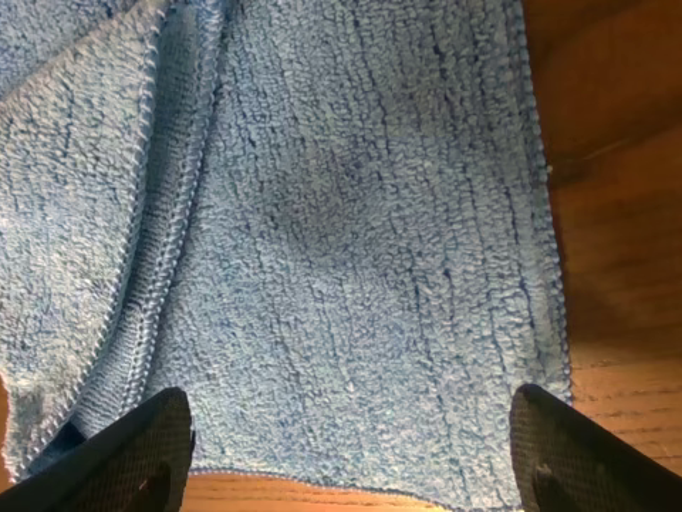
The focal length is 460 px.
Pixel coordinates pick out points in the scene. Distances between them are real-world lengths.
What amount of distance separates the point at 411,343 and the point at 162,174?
2.99 inches

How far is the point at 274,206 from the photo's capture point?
120 millimetres

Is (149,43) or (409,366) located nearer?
(149,43)

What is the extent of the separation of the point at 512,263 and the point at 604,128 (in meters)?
0.033

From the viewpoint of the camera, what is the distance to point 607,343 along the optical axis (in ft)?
0.334

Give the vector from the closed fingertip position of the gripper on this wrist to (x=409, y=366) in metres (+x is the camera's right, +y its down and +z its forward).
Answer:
(0.017, -0.006, 0.025)

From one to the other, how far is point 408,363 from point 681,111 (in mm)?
79

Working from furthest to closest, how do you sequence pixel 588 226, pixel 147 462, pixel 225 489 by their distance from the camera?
pixel 225 489
pixel 588 226
pixel 147 462

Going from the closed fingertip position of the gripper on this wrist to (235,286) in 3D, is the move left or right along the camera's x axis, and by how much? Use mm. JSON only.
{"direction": "left", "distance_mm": 30}

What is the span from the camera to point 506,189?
99 millimetres

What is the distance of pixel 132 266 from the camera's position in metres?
0.122

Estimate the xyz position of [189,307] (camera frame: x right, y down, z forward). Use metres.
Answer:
(-0.044, 0.015, 0.136)

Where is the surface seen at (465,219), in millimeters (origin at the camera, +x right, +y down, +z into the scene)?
(28, -8, 104)

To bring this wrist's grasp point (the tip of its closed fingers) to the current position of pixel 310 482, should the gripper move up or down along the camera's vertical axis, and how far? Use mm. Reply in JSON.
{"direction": "down", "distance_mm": 37}

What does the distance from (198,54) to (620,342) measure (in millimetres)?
116

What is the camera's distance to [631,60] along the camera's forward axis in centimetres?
8.5

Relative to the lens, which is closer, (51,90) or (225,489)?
(51,90)

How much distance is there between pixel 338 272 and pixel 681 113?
79 mm

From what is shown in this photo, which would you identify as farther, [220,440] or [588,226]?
[220,440]

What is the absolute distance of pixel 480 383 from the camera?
11.4 centimetres

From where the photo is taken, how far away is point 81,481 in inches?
2.36

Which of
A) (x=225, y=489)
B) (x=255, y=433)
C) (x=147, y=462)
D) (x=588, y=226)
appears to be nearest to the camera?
(x=147, y=462)

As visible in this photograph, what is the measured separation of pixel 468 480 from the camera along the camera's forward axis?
0.121 m

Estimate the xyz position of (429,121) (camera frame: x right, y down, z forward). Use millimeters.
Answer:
(20, -29, 101)

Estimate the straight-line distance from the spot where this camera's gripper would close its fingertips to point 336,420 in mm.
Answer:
40

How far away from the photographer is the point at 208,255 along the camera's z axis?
13.1 cm

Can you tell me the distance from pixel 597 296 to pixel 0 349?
16.8 centimetres
